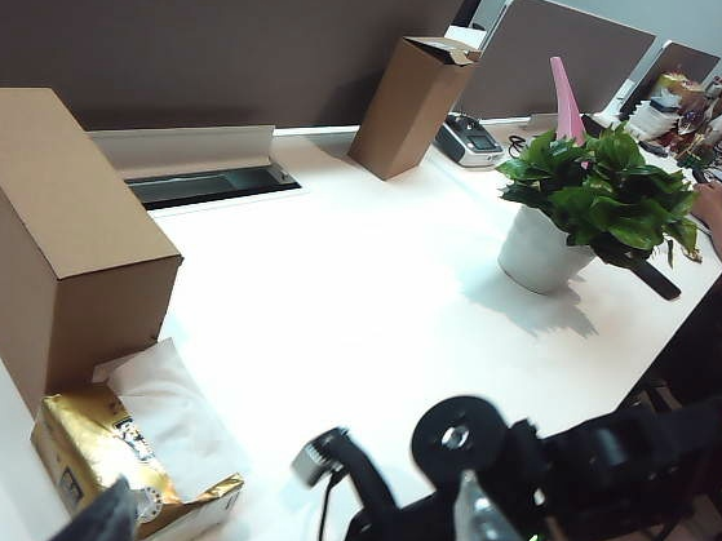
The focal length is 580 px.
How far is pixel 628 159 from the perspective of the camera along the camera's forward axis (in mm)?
894

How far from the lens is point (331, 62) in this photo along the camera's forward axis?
39.37 inches

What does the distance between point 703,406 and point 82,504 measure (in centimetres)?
42.3

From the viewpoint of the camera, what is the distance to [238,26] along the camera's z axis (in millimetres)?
809

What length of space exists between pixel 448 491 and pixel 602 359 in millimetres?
674

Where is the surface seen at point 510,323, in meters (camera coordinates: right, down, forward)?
(0.233, 0.082, 0.916)

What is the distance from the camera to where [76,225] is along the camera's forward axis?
417 millimetres

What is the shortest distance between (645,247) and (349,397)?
19.45 inches

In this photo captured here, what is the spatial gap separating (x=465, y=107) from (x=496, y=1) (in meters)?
3.084

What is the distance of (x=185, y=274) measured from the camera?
687 millimetres

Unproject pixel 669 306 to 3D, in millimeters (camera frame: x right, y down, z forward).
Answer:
(640, 75, 1233)

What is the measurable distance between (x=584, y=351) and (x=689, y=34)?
331.5 centimetres

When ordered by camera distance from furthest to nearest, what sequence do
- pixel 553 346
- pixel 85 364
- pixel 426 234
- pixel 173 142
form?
pixel 426 234
pixel 553 346
pixel 173 142
pixel 85 364

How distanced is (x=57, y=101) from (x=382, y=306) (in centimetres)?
46.0

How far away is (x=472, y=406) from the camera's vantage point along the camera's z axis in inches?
14.80

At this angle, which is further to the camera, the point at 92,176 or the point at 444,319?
the point at 444,319

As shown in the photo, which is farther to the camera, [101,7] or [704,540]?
[704,540]

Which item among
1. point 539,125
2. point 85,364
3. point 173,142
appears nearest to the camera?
point 85,364

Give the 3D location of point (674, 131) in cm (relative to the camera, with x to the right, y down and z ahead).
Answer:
(128.3, -57.1, 242.8)

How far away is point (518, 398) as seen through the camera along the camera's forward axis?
77.7 centimetres

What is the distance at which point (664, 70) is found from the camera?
2596 mm

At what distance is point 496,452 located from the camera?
1.131ft

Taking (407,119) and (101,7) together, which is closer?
(101,7)
